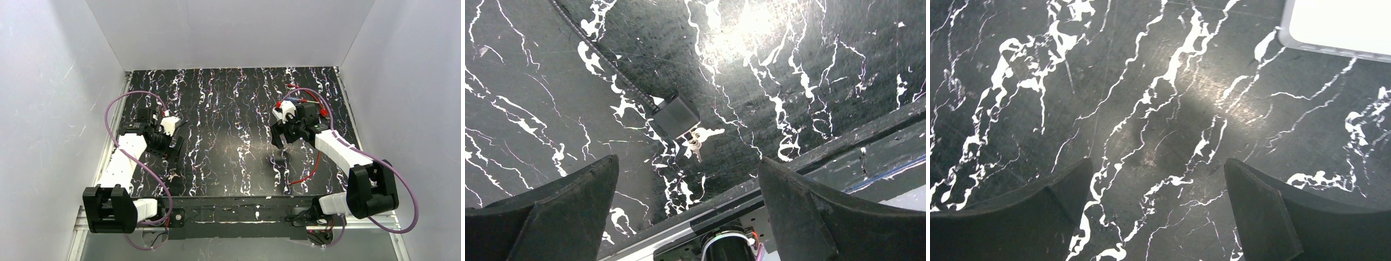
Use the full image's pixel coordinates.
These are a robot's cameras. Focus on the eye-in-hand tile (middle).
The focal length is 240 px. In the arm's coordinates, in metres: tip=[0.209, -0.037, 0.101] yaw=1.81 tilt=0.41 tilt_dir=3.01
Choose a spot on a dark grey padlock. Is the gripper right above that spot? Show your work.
Dark grey padlock: pixel (676, 116)
Where the gripper would land: (676, 115)
Gap right in the picture ≈ 0.001 m
Gap up in the picture ≈ -0.001 m
Picture right, in the arm's axes = (cos(yaw), sin(yaw)) = (cos(1.81), sin(1.81)) = (-0.237, 0.972)
Picture up, in the arm's axes = (-sin(yaw), cos(yaw)) = (-0.972, -0.237)
Move = gap right × picture right + gap up × picture up = 0.001 × (-0.237, 0.972) + (-0.001) × (-0.972, -0.237) = (0.001, 0.001) m
New position = tip + move = (0.209, -0.037) + (0.001, 0.001) = (0.210, -0.036) m
Distance to move = √(0.001² + 0.001²) = 0.001 m
Lined up (within 0.02 m)? 0.001 < 0.02, so yes
